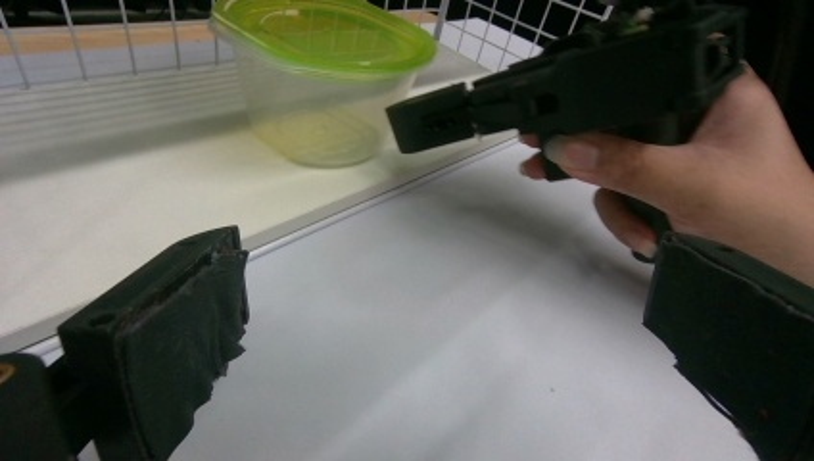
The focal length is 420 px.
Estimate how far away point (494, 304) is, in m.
0.198
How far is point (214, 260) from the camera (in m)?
0.075
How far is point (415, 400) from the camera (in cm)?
15.5
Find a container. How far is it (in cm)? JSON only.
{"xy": [335, 89], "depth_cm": 19.3}
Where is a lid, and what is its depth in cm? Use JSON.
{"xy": [331, 37], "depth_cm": 23.5}
